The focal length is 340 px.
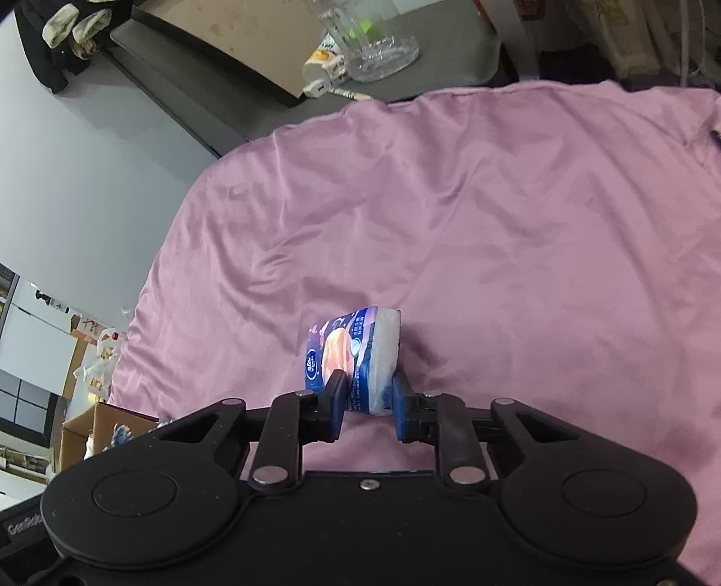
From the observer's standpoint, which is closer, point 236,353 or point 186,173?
point 236,353

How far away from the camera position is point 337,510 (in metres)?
0.049

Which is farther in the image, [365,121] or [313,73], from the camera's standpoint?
[313,73]

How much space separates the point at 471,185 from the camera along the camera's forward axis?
8.37 inches

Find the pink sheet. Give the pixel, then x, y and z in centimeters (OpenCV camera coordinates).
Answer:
(496, 226), at (7.8, -4.3, 19.3)

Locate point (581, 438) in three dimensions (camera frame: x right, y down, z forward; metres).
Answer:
(0.050, 0.033, 0.063)

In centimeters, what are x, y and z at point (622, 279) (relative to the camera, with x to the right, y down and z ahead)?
(13.1, -0.9, 13.9)

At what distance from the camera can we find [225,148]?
53.53 inches

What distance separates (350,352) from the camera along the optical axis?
145 mm

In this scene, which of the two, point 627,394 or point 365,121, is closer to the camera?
point 627,394

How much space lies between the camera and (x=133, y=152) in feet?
3.537

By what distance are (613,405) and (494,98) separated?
24.8 cm

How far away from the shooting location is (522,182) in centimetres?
19.1

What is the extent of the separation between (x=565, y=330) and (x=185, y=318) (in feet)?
1.196

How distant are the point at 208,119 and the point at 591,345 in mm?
1529

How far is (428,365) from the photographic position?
0.602 ft

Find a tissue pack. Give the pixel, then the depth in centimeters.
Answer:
(354, 356), 14.2 centimeters

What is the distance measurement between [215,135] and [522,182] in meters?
1.506

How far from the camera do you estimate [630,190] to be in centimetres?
14.9
